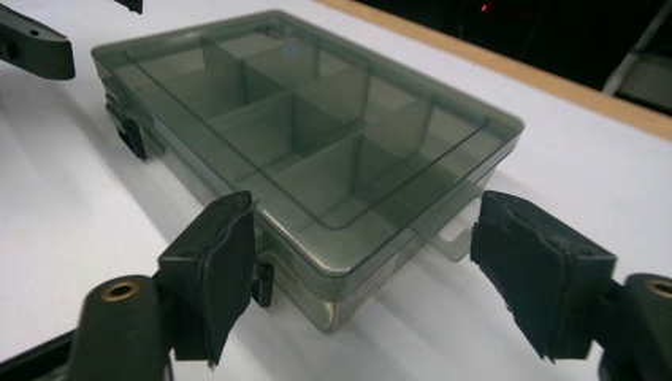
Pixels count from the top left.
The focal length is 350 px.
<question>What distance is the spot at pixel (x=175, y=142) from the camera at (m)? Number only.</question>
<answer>0.147</answer>
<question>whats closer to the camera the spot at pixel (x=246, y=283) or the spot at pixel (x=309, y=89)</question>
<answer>spot at pixel (x=246, y=283)</answer>
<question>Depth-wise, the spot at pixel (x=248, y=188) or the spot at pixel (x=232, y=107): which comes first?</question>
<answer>spot at pixel (x=248, y=188)</answer>
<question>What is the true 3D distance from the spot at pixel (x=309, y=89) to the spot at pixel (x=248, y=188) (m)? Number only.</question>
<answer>0.088</answer>
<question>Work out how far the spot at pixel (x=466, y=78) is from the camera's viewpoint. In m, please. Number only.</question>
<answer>0.303</answer>
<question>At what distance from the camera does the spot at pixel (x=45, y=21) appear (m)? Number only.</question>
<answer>0.326</answer>
